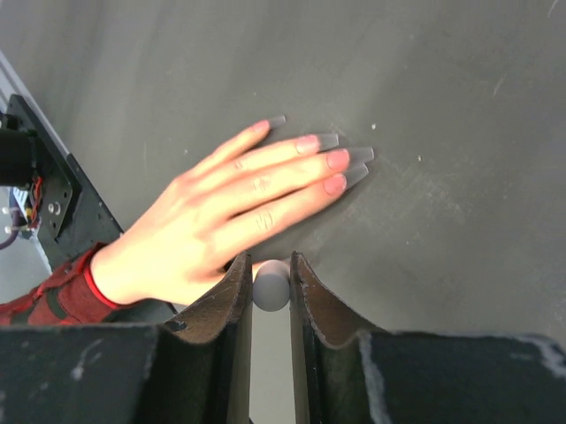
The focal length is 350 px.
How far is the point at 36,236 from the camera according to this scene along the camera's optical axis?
400 millimetres

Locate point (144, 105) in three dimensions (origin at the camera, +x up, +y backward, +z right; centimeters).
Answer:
(9.0, -28.3, -11.4)

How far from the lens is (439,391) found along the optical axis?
0.03 metres

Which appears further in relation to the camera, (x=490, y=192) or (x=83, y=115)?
(x=83, y=115)

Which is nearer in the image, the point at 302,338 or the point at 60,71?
the point at 302,338

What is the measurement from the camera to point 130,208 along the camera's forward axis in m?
0.30

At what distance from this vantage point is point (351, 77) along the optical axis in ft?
0.59

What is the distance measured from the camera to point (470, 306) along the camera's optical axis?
0.496 ft

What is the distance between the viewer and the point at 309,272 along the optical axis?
0.12 metres

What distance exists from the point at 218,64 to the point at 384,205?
0.15m

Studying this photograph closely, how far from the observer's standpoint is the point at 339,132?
0.18 m

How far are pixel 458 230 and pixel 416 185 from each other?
0.03 meters

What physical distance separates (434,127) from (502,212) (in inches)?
1.86

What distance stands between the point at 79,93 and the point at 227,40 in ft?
0.67

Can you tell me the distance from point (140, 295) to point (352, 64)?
200mm

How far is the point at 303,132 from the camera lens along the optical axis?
19.8cm

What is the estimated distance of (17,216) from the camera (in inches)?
16.91

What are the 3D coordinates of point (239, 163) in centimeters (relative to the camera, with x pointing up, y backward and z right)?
(3.0, -20.1, -2.5)

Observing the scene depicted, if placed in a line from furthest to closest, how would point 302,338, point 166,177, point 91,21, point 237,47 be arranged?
point 91,21 → point 166,177 → point 237,47 → point 302,338

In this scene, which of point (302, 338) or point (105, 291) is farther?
point (105, 291)

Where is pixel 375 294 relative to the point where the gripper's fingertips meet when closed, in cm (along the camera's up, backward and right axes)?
(-2.0, -2.7, 5.1)

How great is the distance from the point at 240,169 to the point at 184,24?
0.14 m

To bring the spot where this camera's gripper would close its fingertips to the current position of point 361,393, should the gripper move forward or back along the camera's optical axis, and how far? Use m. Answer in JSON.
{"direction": "back", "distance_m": 0.113}

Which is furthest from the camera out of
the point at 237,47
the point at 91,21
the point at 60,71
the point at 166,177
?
the point at 60,71

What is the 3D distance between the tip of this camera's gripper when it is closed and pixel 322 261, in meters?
0.05

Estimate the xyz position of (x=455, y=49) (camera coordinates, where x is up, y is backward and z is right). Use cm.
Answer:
(7.3, -15.2, 7.7)

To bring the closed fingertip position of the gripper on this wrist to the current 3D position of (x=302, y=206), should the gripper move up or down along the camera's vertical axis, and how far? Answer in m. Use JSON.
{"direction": "up", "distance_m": 0.025}
